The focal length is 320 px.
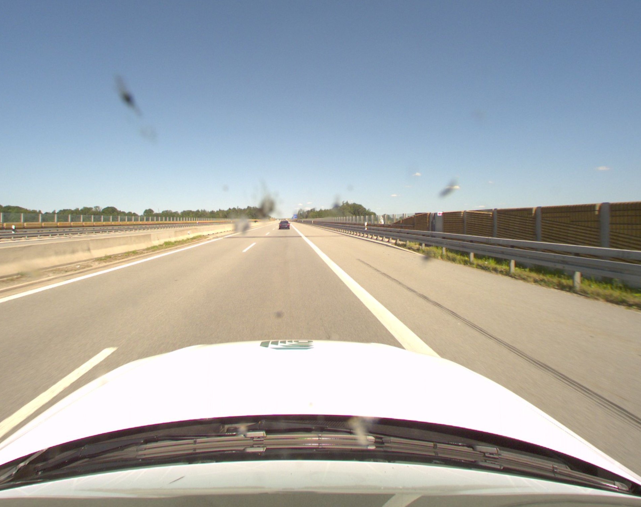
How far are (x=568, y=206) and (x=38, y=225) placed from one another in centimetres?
3608

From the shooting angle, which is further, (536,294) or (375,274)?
(375,274)

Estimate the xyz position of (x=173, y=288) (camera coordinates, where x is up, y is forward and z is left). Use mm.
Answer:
(-794, 7125, 3357)

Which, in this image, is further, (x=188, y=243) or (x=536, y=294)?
(x=188, y=243)

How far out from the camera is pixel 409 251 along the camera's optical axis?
50.1 ft

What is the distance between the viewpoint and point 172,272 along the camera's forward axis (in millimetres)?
9383

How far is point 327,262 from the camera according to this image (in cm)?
1155

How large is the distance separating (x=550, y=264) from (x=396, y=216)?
623 inches

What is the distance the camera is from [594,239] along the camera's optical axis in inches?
349

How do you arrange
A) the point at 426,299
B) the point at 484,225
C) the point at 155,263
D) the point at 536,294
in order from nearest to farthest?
the point at 426,299, the point at 536,294, the point at 155,263, the point at 484,225

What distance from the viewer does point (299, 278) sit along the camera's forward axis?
850 centimetres

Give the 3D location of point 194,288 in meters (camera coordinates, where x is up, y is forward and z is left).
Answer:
(-0.79, 7.20, 2.90)

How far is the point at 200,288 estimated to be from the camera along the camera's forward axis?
23.6ft

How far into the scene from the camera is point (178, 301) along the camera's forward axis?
6.11 meters

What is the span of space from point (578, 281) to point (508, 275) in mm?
1397

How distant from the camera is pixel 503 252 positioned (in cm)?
991

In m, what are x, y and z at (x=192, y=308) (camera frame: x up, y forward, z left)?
(-0.95, 5.59, 2.27)

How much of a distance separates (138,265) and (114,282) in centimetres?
322

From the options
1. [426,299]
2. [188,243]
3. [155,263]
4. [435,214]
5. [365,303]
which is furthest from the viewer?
[188,243]

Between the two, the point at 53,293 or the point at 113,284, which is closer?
the point at 53,293

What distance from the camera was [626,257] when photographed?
6.83m

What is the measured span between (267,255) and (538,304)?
9.92 metres

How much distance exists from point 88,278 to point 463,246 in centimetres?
1186
